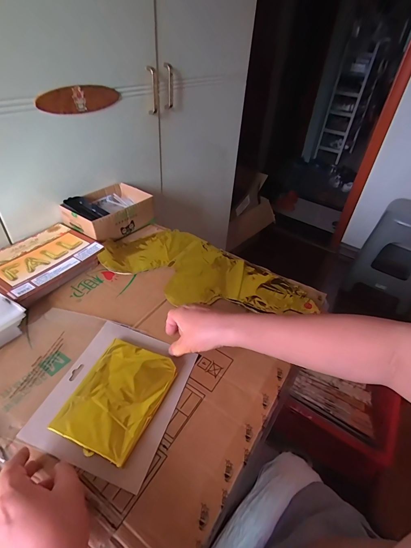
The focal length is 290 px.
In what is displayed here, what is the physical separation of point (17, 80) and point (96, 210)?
0.48 metres

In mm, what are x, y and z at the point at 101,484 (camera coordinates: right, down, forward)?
(-116, 236, 325)

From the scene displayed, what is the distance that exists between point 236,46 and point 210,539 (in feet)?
4.02

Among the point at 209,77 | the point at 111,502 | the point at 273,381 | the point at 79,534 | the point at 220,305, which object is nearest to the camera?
the point at 79,534

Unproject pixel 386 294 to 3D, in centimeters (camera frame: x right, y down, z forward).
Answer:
(114.2, 12.7, 183.0)

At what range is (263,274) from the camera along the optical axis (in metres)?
0.63

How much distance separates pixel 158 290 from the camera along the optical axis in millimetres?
562

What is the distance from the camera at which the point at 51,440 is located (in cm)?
35.2

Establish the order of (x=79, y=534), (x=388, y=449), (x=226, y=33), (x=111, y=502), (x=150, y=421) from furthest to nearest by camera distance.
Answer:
(x=226, y=33) > (x=388, y=449) > (x=150, y=421) > (x=111, y=502) > (x=79, y=534)

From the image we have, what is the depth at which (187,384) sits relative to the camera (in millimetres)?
424

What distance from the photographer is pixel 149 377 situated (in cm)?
41.0

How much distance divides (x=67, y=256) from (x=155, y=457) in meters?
0.41

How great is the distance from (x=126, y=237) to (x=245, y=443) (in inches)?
20.36

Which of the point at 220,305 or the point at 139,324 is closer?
the point at 139,324

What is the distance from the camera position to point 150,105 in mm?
764

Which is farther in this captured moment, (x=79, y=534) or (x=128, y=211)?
(x=128, y=211)

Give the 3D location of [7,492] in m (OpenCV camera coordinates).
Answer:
(-0.170, 0.188, 0.250)

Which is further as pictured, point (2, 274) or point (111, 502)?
point (2, 274)

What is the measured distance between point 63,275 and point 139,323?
188 millimetres

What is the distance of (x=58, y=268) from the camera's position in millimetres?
559

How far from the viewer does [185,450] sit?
35.8 centimetres

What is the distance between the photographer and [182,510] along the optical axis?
31.4 centimetres

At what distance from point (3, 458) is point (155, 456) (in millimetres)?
175
